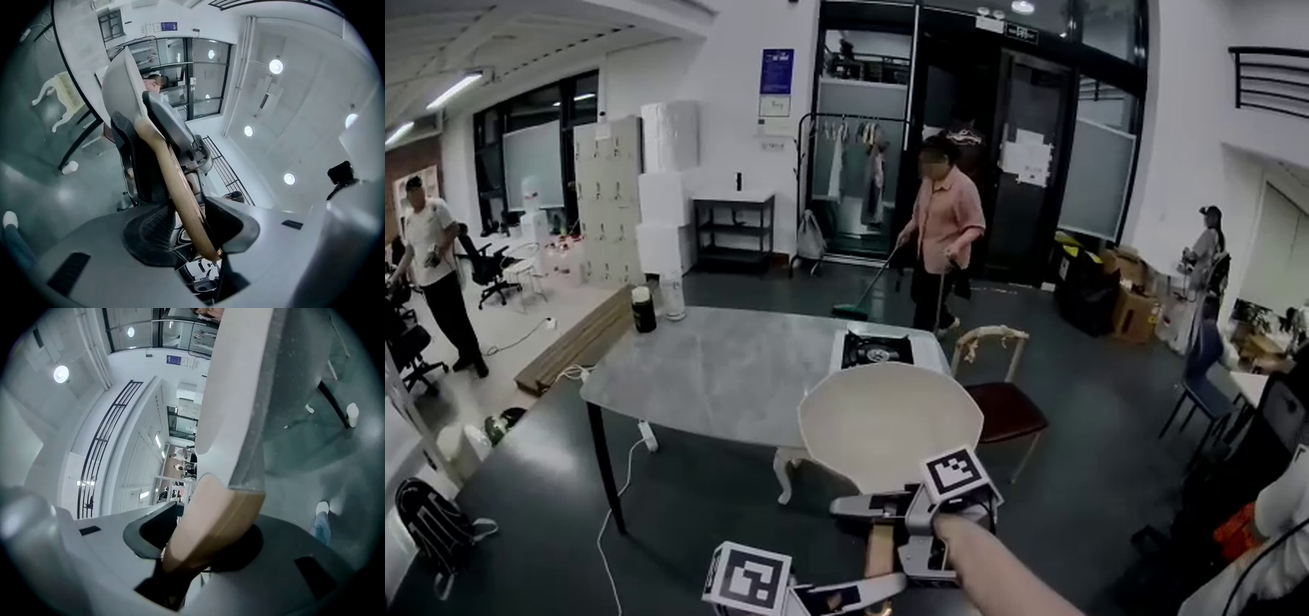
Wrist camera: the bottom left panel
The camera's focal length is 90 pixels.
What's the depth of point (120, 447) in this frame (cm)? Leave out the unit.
170.2
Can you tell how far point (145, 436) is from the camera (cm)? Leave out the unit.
270.3
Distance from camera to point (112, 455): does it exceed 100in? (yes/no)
No
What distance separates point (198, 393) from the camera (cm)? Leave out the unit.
234.3
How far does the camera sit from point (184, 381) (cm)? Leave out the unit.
233.3
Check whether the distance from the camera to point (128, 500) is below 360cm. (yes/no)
Yes
